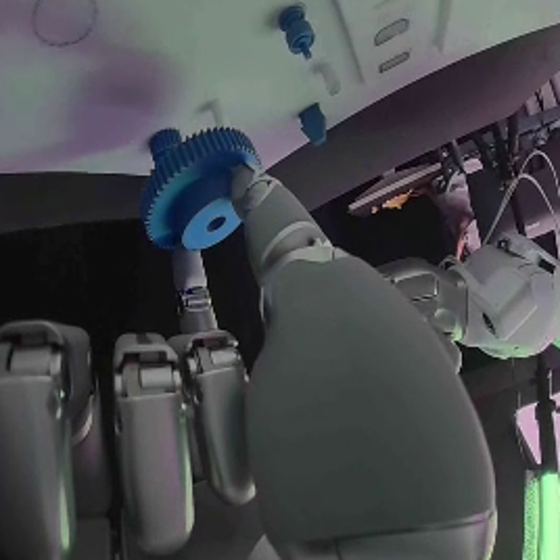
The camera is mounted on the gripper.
Give me the direct distance from the surface at column 276, row 145 to the surface at column 258, row 76. I need it in inches. Answer in a sentence.
The distance from the surface at column 276, row 145 to the surface at column 258, row 76 is 4 inches.
Is it the case that the surface at column 276, row 145 is closer to the camera than the surface at column 44, row 180?
No
How far are the surface at column 103, row 53 and the surface at column 44, row 180 from each other in inches? Answer in a sentence.
Measured point to point, the surface at column 103, row 53 and the surface at column 44, row 180 are 4 inches apart.
Depth check: which is nearer the camera, the surface at column 161, row 17 or the surface at column 189, row 118? Answer in a sentence.
Looking at the surface at column 161, row 17 and the surface at column 189, row 118, what sits nearer the lens is the surface at column 161, row 17.
Can you tell how far the surface at column 103, row 53 is from the camera in inches? Answer in a sentence.
The distance between the lens and the surface at column 103, row 53 is 4 inches.
